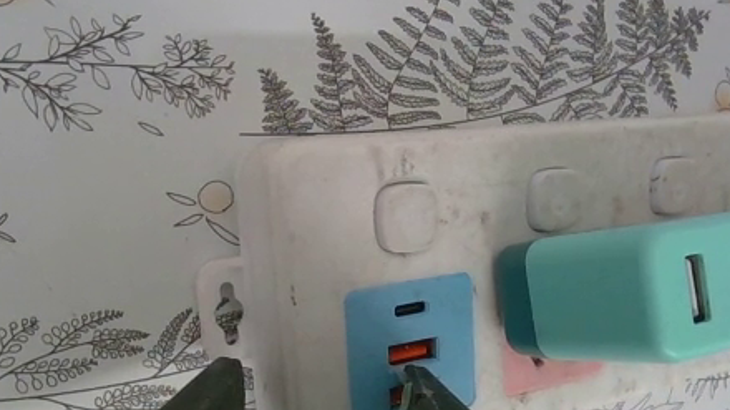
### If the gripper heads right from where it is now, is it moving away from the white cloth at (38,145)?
yes

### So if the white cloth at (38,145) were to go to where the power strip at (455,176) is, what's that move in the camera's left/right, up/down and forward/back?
right 91 millimeters, then down 6 millimeters, then forward 4 millimeters

